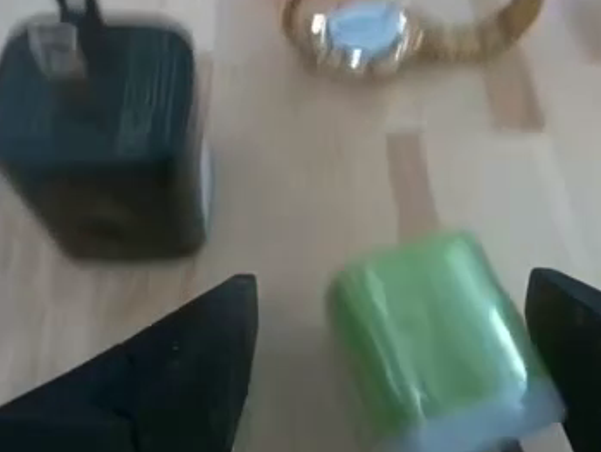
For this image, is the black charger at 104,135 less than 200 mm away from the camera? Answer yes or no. Yes.
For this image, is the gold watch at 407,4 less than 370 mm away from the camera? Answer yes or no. Yes.
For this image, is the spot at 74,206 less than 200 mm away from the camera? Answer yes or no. Yes.
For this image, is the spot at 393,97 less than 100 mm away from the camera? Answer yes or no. No.
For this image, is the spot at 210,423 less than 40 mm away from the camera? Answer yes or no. No.
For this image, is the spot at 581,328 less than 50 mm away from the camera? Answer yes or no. No.
